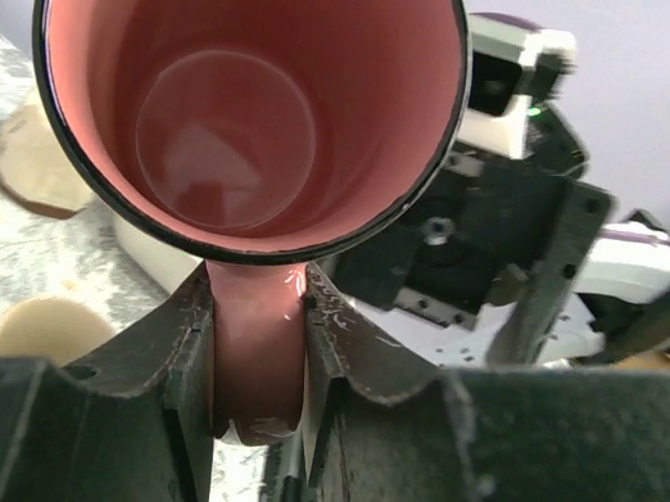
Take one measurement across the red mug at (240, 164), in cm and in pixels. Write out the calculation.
Actual size ≈ 7.2 cm
Endpoints: (75, 164), (440, 164)
Apparent size = 440 - 75 = 365 px
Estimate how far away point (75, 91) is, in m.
0.116
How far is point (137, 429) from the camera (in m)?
0.052
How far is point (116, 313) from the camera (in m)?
0.579
